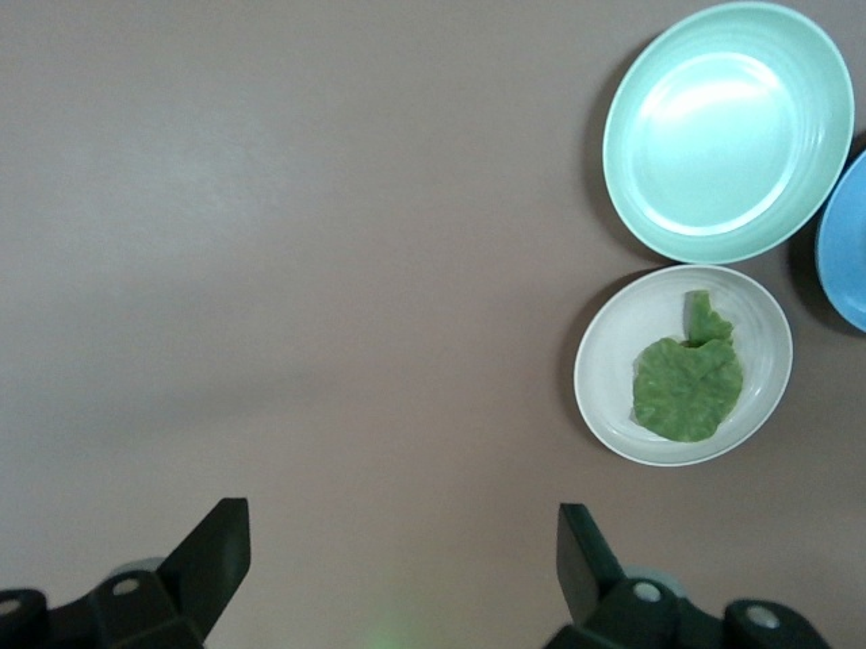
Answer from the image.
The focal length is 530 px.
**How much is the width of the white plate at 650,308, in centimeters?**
19.8 centimeters

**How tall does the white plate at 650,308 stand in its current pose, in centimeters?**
2.1 centimeters

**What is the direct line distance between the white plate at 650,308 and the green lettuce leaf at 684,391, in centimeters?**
8.8 centimeters

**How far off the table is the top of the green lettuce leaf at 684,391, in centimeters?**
2.8 centimeters

